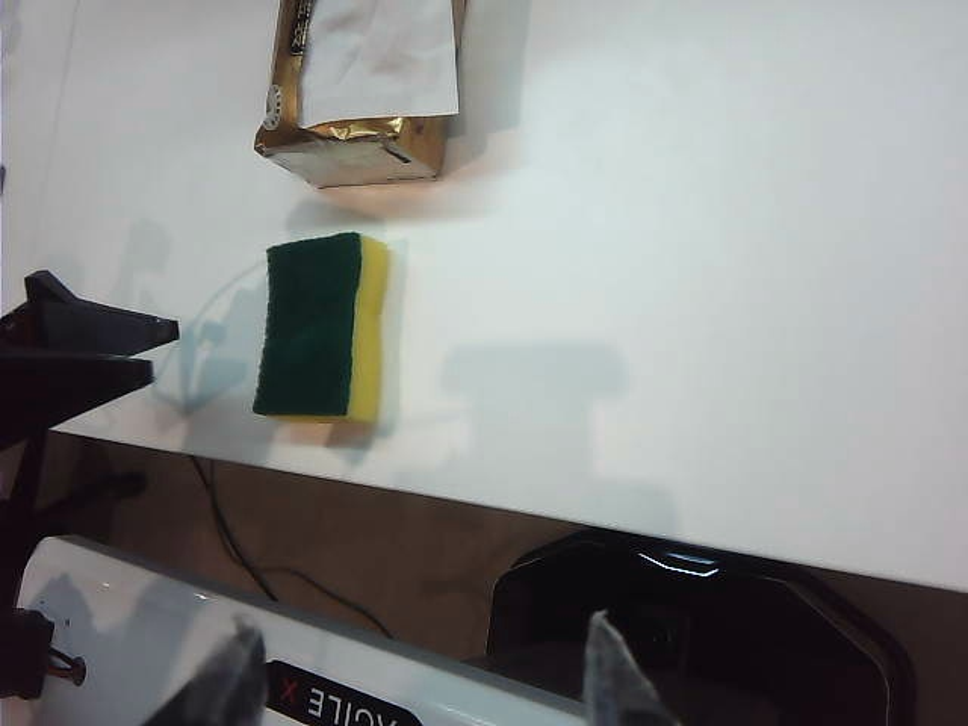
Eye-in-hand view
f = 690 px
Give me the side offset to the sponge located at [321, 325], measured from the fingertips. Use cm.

Just about 9.2cm left.

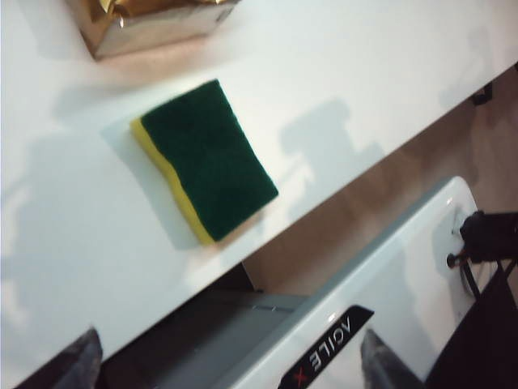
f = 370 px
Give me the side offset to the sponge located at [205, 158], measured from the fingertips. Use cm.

Just about 3.6cm left.

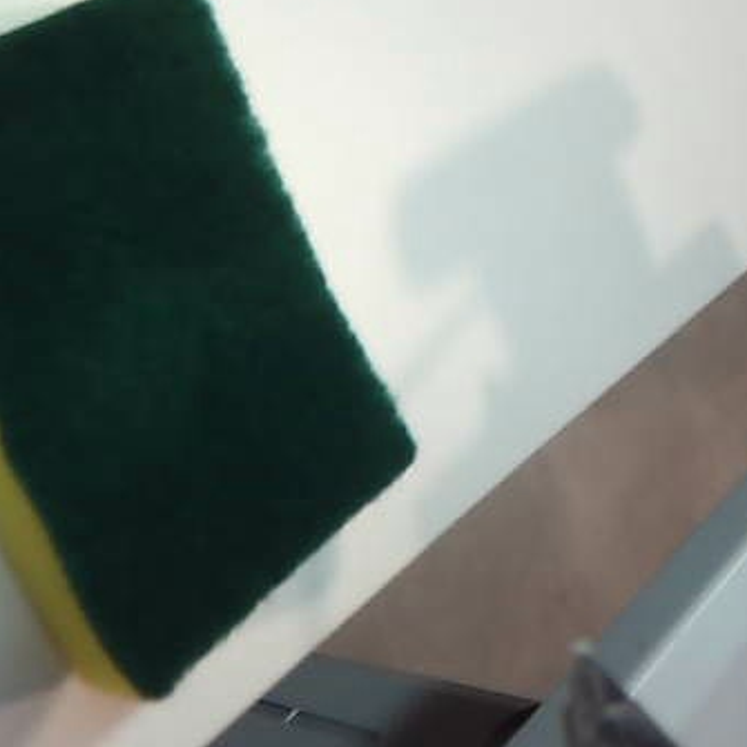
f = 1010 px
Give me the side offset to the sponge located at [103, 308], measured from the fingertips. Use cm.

Just about 2.2cm left.

